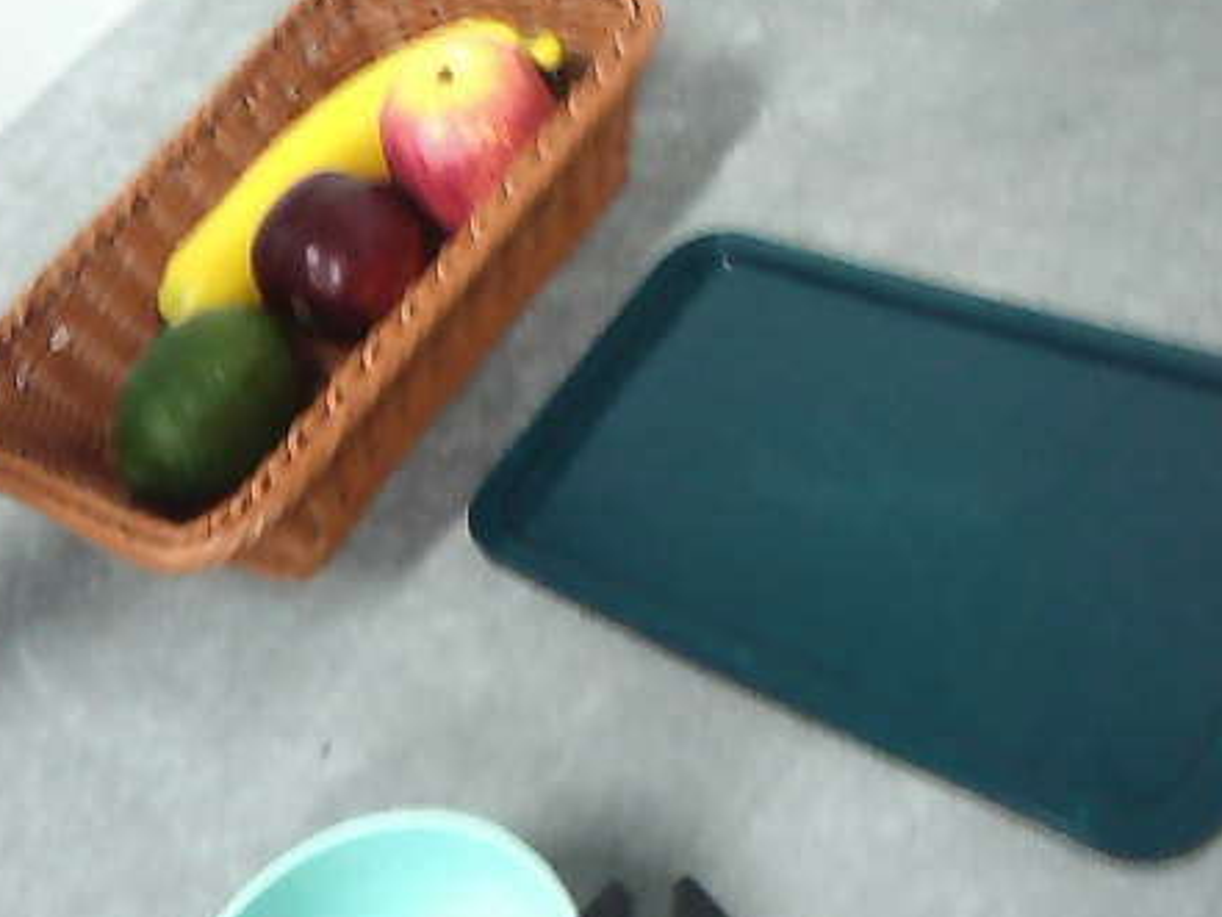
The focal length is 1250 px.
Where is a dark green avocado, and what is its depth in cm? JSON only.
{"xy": [203, 403], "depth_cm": 44.5}
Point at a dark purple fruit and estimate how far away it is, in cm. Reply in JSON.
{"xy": [339, 253], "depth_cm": 46.4}
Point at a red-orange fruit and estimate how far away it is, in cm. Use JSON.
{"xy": [464, 114], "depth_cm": 47.0}
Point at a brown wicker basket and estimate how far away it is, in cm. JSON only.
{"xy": [56, 378], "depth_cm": 51.5}
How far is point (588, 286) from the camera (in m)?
0.499
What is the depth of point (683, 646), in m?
0.392
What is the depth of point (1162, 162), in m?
0.439
